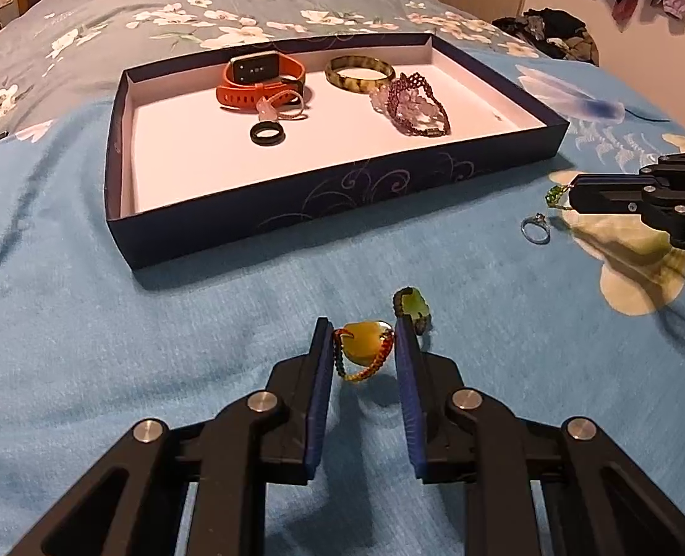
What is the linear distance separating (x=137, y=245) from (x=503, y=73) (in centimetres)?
39.0

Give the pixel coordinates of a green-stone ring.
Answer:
(412, 306)

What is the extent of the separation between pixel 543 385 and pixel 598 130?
0.298 metres

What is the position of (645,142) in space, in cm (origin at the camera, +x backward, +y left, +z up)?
(-30.1, -33.5, 13.9)

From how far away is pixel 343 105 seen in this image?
10.46 inches

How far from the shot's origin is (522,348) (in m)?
0.154

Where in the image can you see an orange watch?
(259, 77)

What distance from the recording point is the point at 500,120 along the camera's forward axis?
10.97 inches

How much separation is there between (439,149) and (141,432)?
0.607 feet

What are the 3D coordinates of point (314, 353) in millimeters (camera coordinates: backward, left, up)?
(-105, 8, -21)

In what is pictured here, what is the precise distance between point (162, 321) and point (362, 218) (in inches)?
4.34

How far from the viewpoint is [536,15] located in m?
1.262

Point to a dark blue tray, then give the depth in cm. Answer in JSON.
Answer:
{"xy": [247, 228], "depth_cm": 17.6}

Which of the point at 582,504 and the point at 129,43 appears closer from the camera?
the point at 582,504

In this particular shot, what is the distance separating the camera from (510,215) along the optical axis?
0.206 meters

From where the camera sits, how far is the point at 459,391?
85mm

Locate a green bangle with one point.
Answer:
[360,72]

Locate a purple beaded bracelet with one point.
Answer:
[417, 111]

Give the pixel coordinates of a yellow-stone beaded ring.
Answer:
(366, 350)

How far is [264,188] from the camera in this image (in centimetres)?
16.2

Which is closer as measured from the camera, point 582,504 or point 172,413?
point 582,504

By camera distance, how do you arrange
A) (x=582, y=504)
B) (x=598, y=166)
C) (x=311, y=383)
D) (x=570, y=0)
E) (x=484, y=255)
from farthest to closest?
(x=570, y=0) > (x=598, y=166) > (x=484, y=255) > (x=311, y=383) > (x=582, y=504)

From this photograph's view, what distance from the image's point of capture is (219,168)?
0.694ft
